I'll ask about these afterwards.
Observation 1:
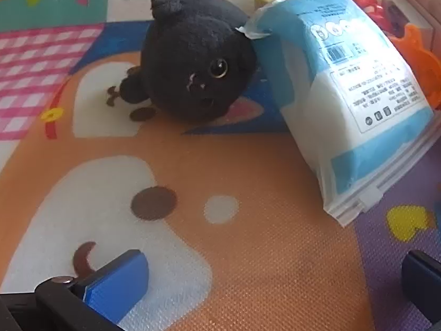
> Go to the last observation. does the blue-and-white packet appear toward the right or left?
right
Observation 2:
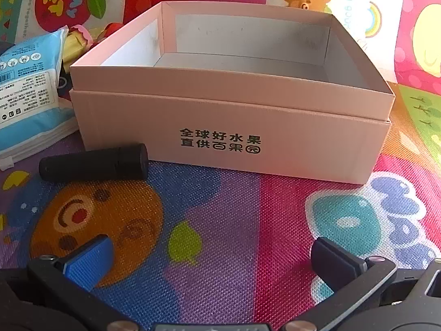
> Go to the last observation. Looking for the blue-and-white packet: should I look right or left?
left
